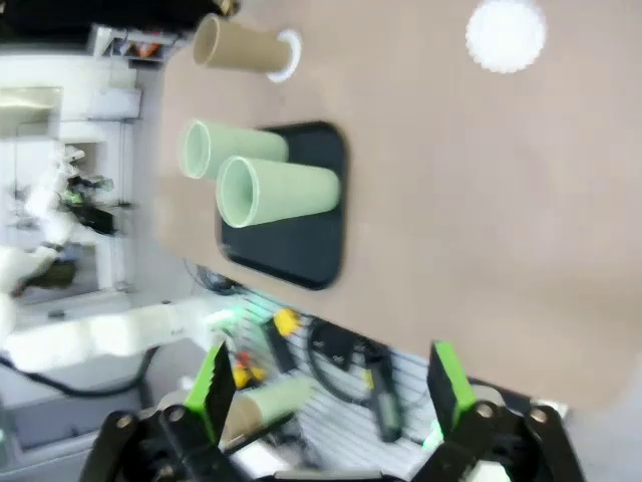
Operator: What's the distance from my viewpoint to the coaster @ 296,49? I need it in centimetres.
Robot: 55.9 cm
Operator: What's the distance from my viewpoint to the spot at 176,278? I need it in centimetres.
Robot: 301.3 cm
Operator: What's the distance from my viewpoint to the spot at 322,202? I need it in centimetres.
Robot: 51.1 cm
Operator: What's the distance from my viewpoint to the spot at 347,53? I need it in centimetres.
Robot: 48.7 cm
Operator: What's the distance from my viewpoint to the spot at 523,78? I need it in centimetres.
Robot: 32.7 cm
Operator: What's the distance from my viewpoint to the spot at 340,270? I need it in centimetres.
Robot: 54.9 cm
